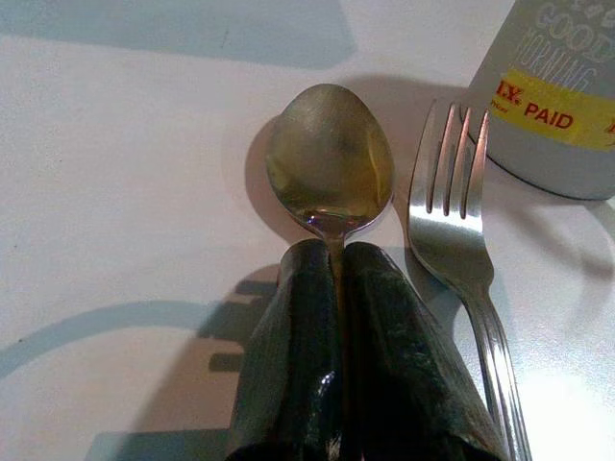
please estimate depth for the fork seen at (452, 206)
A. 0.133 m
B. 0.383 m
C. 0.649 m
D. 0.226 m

A.

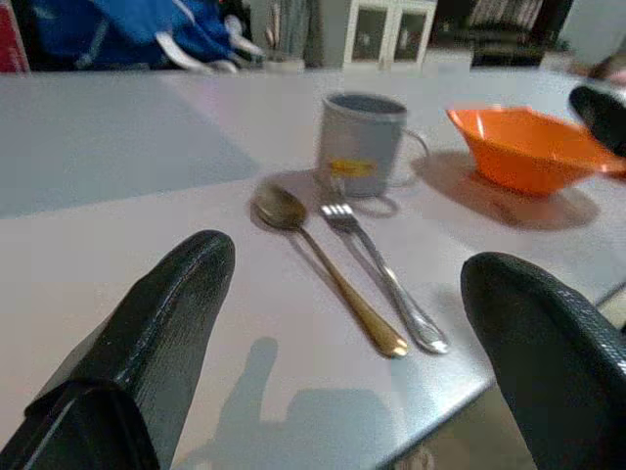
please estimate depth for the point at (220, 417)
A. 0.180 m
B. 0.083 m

A.

